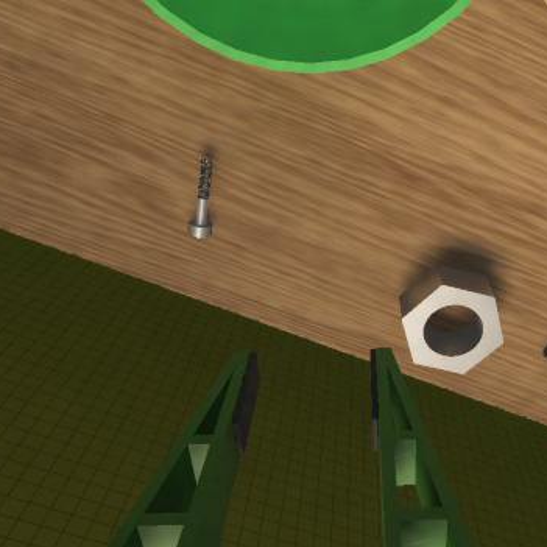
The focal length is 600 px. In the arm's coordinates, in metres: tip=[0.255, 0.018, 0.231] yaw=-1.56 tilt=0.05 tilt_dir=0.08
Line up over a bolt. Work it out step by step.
Bolt: at (201, 211)
Spot straight below the gripper: (338, 166)
Error right in the image ≈ -0.054 m
Error up in the image ≈ -0.015 m
Image right, in the arm's axes = (cos(yaw), sin(yaw)) = (cos(-1.56), sin(-1.56)) = (0.011, -1.000)
Image up, in the arm's axes = (-sin(yaw), cos(yaw)) = (1.000, 0.011)
Move = error right × image right + error up × image up = -0.054 × (0.011, -1.000) + (-0.015) × (1.000, 0.011) = (-0.016, 0.054) m
Goal = tip + move = (0.255, 0.018) + (-0.016, 0.054) = (0.239, 0.072) m
Distance to move = √((-0.016)² + 0.054²) = 0.056 m
Lined up already (within 0.02 m)? 0.056 ≥ 0.02, so no
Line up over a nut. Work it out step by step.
Nut: at (460, 340)
Spot straight below the gripper: (338, 166)
Error right in the image ≈ 0.051 m
Error up in the image ≈ -0.077 m
Image right, in the arm's axes = (cos(yaw), sin(yaw)) = (cos(-1.56), sin(-1.56)) = (0.011, -1.000)
Image up, in the arm's axes = (-sin(yaw), cos(yaw)) = (1.000, 0.011)
Move = error right × image right + error up × image up = 0.051 × (0.011, -1.000) + (-0.077) × (1.000, 0.011) = (-0.076, -0.052) m
Goal = tip + move = (0.255, 0.018) + (-0.076, -0.052) = (0.179, -0.034) m
Distance to move = √((-0.076)² + (-0.052)²) = 0.092 m
Lined up already (within 0.02 m)? 0.092 ≥ 0.02, so no
